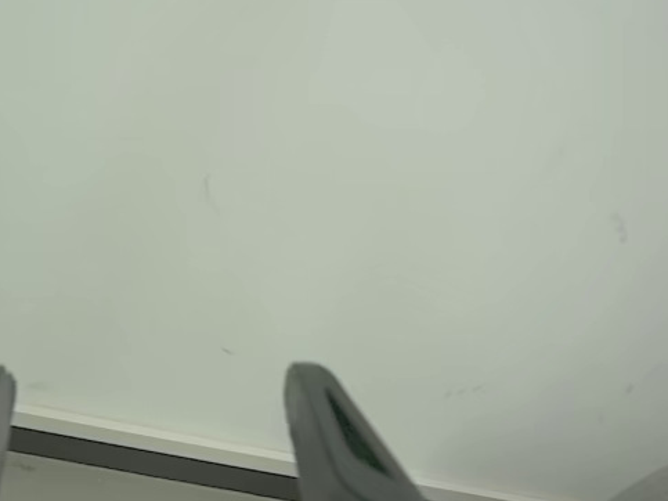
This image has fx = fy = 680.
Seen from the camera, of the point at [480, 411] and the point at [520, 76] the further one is the point at [480, 411].
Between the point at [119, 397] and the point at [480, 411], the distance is 17.0 in.
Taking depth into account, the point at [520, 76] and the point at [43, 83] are 17.2 in apart.
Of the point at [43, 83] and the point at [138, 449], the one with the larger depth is the point at [138, 449].
